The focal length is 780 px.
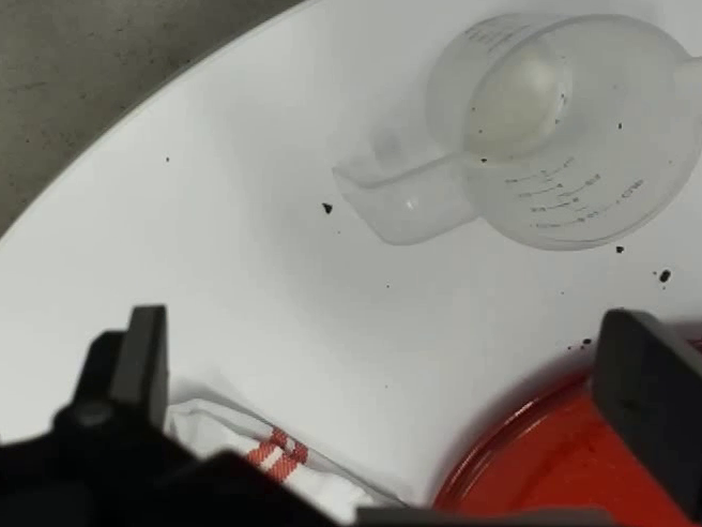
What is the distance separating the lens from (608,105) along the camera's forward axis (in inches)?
13.24

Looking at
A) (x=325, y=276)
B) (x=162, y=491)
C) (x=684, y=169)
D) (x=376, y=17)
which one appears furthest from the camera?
(x=325, y=276)

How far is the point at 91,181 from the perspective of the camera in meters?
0.349

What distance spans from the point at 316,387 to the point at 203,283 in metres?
0.080

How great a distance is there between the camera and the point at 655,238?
39.4 cm

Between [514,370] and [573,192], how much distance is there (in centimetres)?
11.5

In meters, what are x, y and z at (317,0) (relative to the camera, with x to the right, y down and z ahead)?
(-0.015, -0.112, 0.335)

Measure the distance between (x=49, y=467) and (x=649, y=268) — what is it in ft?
1.147

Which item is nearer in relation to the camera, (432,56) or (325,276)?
(432,56)

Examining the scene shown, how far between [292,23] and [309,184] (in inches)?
2.88

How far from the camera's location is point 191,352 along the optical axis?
0.389 metres

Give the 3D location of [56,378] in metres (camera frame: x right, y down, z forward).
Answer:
(-0.150, 0.059, 0.385)

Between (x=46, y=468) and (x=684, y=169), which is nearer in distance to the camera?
(x=46, y=468)

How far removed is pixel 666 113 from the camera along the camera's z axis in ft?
0.978

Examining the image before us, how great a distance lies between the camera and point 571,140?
0.355 m

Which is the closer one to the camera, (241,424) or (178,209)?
(178,209)

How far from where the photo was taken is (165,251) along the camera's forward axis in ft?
1.205

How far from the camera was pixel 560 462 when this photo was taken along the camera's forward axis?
1.354 ft

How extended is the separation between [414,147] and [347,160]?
0.031 meters

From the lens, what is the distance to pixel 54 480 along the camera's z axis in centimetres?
9.7

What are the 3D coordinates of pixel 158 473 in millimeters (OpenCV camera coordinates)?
(-23, 26, 94)

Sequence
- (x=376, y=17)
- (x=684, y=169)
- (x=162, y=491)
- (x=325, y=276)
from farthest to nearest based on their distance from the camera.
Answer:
(x=325, y=276), (x=376, y=17), (x=684, y=169), (x=162, y=491)

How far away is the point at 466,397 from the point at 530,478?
0.049 meters
